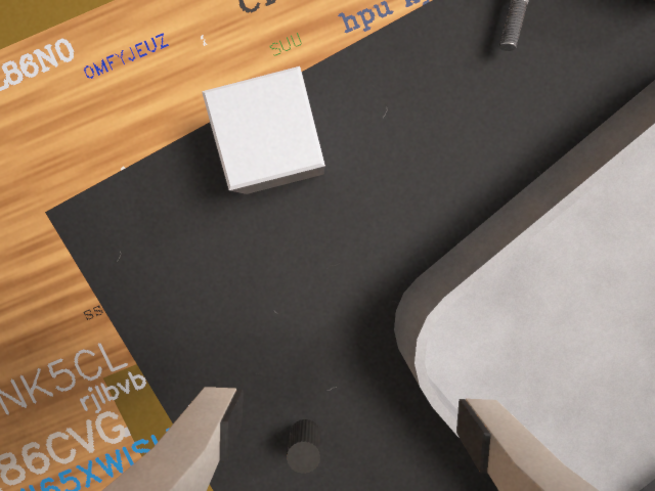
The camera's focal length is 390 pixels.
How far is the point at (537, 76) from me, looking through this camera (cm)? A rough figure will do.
19 cm.
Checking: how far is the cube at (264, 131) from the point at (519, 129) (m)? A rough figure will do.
0.13 m.
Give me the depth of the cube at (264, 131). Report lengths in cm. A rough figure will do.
15 cm.
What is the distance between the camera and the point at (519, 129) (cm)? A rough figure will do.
20 cm.
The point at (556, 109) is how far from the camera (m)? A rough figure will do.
0.19 m.
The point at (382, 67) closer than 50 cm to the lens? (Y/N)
Y.
